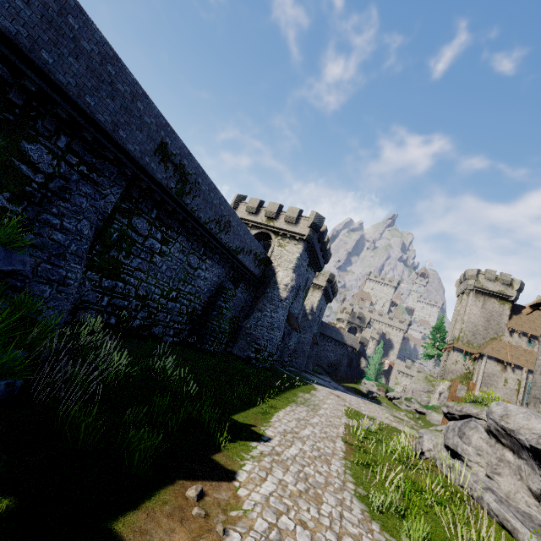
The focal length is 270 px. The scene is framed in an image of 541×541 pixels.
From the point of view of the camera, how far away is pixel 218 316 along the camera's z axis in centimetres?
2122

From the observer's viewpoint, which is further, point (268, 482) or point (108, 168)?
point (108, 168)

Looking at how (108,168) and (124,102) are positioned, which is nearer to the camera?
(124,102)

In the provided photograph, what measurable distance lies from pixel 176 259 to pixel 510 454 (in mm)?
17399

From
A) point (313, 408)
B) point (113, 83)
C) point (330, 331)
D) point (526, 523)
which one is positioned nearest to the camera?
point (526, 523)

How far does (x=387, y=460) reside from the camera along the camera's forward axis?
36.1ft

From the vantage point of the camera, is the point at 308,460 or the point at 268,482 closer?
the point at 268,482

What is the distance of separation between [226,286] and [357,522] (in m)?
17.6

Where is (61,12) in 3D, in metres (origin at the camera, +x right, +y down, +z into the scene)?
(-6.43, -7.94, 8.31)

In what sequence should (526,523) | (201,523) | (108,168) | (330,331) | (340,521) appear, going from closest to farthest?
(201,523), (340,521), (526,523), (108,168), (330,331)

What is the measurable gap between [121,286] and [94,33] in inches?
398

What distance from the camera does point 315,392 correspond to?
22484 millimetres

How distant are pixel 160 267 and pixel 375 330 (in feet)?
246

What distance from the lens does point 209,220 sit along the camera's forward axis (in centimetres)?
1766

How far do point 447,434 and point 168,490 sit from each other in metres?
12.6

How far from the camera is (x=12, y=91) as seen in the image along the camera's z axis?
8.15 m

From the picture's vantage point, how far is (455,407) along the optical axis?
44.6ft

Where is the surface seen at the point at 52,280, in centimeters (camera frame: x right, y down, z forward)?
(-753, 34, 936)

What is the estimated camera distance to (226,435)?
7895 millimetres

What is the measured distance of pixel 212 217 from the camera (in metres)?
17.9

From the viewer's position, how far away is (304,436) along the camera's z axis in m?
10.2

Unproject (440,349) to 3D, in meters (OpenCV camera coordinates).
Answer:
(32.39, 15.03, 51.44)

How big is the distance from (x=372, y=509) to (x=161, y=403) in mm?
6196
